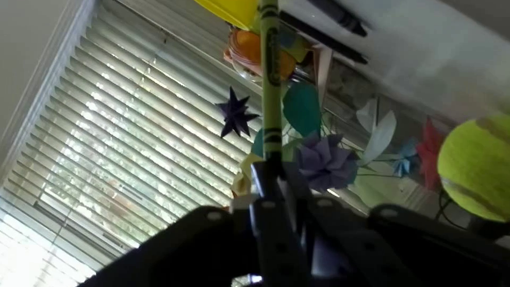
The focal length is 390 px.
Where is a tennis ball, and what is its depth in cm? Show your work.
Location: (494, 166)
Edges: (490, 115), (490, 220)
Span in pixels = 220 − 115 = 105 px
Real span ≈ 6.2 cm
Distance = focal length × real span / span in pixels = 390 × 6.2 / 105 = 23.0 cm
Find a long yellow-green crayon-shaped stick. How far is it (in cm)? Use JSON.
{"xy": [271, 73], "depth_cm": 17.5}
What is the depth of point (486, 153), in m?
0.22
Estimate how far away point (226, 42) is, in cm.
59.0
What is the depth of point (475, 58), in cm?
18.7
